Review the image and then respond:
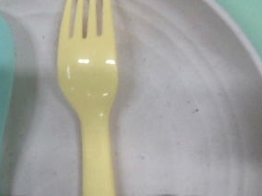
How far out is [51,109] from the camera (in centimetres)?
16.0

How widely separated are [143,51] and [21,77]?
0.056m

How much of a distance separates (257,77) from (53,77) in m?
0.090

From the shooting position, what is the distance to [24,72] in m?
0.159

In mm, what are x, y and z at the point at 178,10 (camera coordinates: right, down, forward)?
(21, -38, 153)

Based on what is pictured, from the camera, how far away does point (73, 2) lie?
0.503 feet

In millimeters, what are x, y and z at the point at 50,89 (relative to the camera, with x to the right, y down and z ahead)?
(-36, -4, 159)

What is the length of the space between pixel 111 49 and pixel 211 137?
0.061m

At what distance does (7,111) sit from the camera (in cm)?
15.9

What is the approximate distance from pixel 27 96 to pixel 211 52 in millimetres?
84

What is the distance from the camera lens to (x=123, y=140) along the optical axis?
16.2 centimetres

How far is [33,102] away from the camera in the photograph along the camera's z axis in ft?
0.522

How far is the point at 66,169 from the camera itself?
162mm

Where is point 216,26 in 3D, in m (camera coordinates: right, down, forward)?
(0.037, -0.031, 0.152)

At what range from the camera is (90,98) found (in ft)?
0.505

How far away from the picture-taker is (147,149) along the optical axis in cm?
16.2

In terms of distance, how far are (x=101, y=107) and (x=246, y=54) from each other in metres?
0.067

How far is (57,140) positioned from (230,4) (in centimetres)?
10.0
